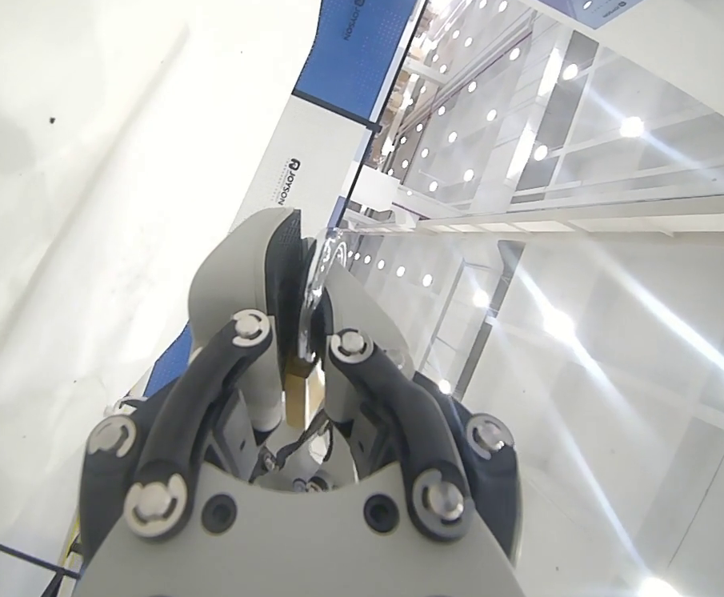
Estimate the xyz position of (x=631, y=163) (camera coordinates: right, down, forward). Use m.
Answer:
(3.596, -1.788, 5.241)

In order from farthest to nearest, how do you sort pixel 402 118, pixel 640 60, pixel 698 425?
pixel 402 118
pixel 698 425
pixel 640 60

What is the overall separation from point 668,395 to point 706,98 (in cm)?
336.6

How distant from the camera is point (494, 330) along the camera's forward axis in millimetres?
7100

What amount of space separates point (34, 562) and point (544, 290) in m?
6.611

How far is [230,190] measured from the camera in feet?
1.553

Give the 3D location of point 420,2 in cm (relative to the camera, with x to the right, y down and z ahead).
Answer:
(47.9, -229.6, 274.4)

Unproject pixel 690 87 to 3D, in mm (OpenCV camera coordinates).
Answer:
(2751, -1735, 3151)

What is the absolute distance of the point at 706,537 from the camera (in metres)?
4.431

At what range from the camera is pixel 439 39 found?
7975mm

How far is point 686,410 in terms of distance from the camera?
4775mm

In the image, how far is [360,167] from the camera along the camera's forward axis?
2941 mm

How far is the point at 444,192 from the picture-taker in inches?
316.69

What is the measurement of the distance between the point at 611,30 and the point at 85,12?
13.120 ft

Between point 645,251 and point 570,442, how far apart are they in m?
2.753

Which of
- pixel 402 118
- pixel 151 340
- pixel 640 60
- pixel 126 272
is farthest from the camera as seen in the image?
pixel 402 118

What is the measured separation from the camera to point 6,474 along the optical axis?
0.658 ft

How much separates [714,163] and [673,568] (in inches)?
179.19

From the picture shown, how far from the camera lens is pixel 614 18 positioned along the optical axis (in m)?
2.739

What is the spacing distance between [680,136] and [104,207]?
21.091 ft

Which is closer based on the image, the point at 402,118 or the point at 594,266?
the point at 594,266

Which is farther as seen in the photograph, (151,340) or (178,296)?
(178,296)

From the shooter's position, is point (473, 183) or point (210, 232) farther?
point (473, 183)
